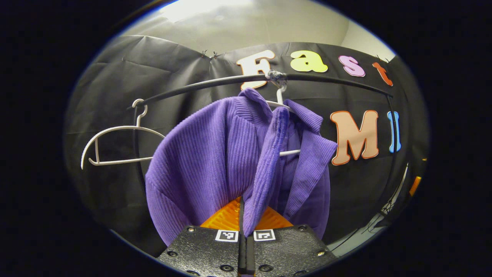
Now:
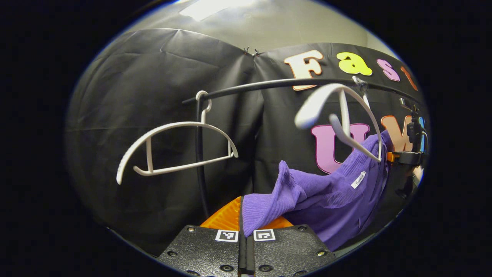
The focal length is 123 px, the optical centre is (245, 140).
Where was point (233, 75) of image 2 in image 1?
[184, 79]
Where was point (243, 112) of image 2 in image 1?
[189, 114]
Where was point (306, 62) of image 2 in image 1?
[257, 62]
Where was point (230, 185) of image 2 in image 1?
hidden
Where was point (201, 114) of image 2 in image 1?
[137, 119]
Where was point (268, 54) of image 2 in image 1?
[224, 55]
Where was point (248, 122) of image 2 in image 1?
hidden
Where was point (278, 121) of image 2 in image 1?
hidden
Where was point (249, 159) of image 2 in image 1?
hidden
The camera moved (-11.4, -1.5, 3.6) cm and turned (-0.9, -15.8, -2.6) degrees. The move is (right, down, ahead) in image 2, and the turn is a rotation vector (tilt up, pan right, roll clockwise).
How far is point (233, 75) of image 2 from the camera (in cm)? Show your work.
Same point in image 1: (184, 79)
Lens distortion: too large to triangulate
Estimated depth ~ 66.6 cm
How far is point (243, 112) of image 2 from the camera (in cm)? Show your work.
Same point in image 1: (189, 114)
Lens distortion: too large to triangulate
Estimated depth ~ 64.5 cm
